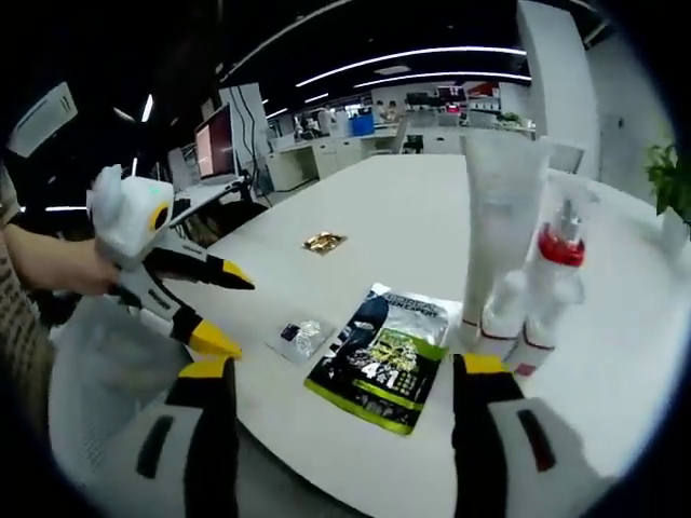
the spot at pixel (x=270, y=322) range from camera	0.283 metres
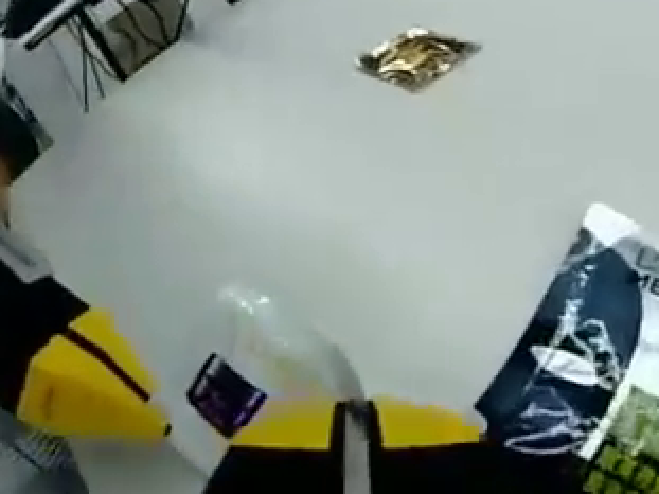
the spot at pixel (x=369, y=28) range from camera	0.323 metres
